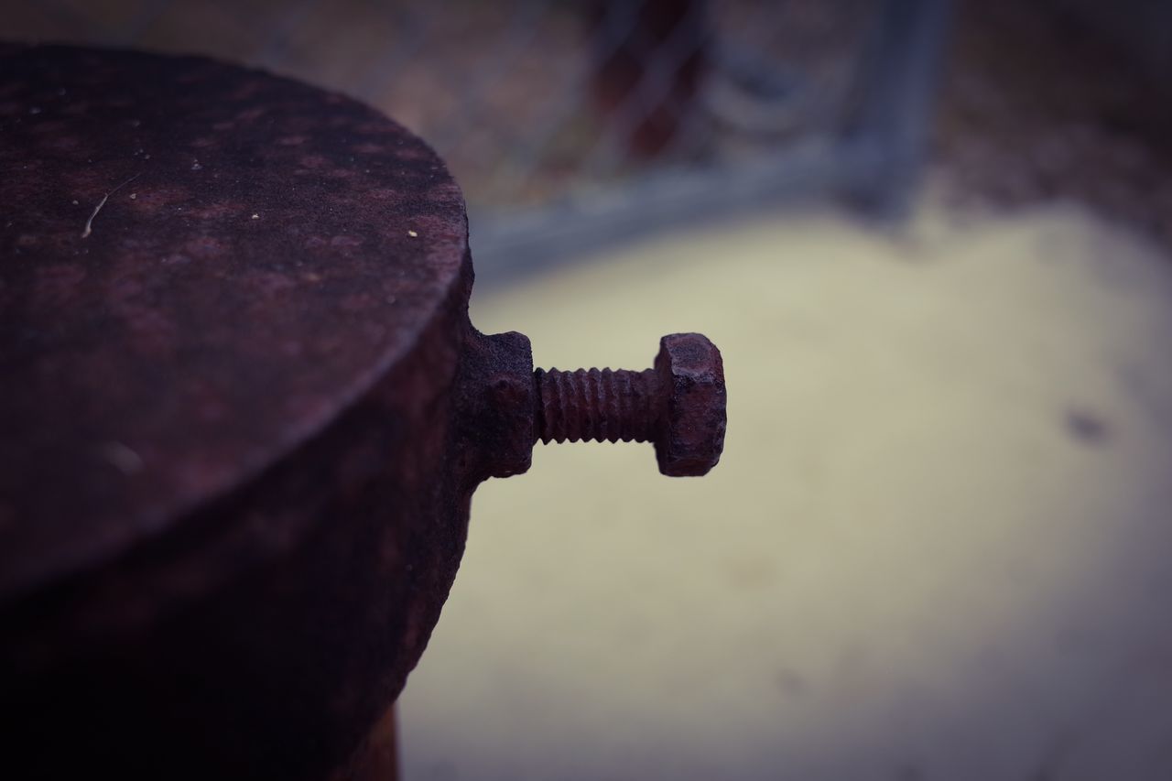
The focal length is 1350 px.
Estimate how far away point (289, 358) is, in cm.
14.9
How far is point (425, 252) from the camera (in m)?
0.166
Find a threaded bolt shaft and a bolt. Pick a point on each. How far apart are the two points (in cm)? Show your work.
Threaded bolt shaft: at (595, 405), depth ~ 18.6 cm
Bolt: at (644, 406), depth ~ 18.6 cm
Difference in the image plane ~ 0.7 cm
Depth difference = 18.6 - 18.6 = 0.0 cm
Total distance = sqrt(difference in the image plane**2 + depth difference**2) = sqrt(0.7**2 + 0.0**2) = 0.7 cm
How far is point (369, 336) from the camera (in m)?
0.152
